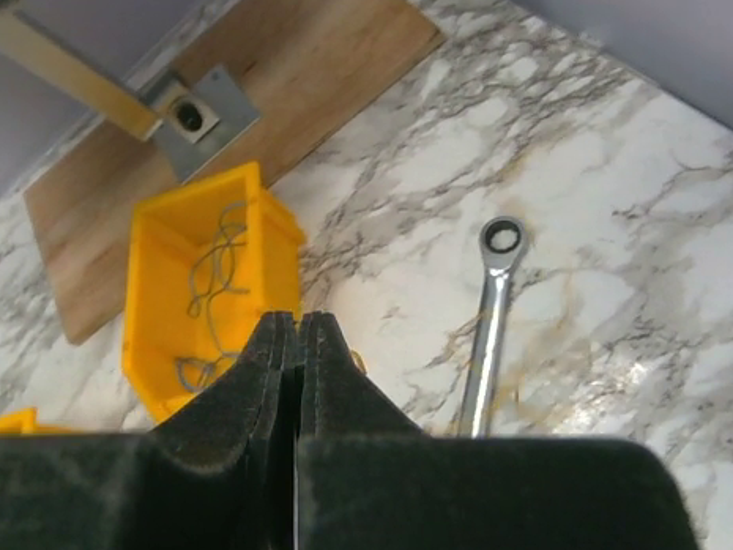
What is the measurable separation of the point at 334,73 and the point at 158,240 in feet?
0.71

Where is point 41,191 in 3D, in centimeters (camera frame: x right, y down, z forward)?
(-36.0, -9.2, 65.8)

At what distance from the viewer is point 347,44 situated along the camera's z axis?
0.56 metres

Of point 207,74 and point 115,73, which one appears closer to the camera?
point 207,74

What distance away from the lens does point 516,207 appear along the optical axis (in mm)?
455

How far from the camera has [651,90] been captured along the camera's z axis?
0.45m

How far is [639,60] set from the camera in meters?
0.46

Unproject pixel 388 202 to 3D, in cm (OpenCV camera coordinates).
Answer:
(1.7, -5.8, 49.7)

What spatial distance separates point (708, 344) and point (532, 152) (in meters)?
0.18

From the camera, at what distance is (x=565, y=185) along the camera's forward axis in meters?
0.45

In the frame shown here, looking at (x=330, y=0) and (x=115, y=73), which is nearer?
(x=330, y=0)

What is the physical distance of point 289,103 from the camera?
560 mm

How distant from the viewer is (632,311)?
0.40 metres

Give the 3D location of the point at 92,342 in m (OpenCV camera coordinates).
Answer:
(-0.258, 0.064, 0.568)

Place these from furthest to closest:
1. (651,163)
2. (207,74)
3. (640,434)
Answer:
(207,74) → (651,163) → (640,434)

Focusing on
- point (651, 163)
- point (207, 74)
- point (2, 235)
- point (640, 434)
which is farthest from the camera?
point (2, 235)

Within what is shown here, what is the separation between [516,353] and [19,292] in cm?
51.4

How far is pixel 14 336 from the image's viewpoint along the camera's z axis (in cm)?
61.2

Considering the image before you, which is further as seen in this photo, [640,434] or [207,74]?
[207,74]

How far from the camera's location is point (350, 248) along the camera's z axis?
1.628 feet

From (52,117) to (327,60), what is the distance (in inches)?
13.90

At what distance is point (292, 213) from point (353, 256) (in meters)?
0.08

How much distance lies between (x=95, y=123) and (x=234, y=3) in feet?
0.68
